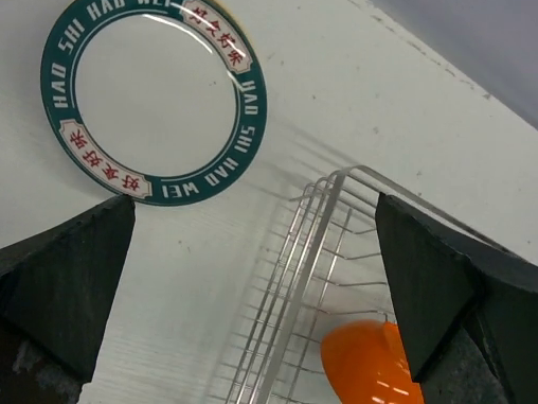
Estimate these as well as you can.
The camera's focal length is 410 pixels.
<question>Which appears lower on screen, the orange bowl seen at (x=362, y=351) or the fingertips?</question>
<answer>the orange bowl seen at (x=362, y=351)</answer>
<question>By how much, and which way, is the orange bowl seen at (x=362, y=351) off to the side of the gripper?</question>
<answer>9.0 cm right</answer>
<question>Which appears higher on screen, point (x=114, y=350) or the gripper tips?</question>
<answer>the gripper tips</answer>
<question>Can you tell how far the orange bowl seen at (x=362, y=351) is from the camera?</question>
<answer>about 37.5 cm</answer>
